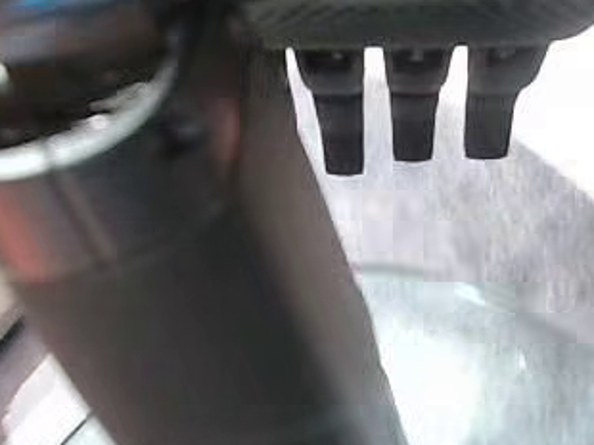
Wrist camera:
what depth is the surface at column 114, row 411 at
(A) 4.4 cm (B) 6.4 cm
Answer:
B
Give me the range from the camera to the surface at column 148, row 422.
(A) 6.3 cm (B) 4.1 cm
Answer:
A
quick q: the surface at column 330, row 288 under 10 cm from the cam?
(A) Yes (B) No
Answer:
A
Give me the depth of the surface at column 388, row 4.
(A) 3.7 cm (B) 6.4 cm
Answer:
B
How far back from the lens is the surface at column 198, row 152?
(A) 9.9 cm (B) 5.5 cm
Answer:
B
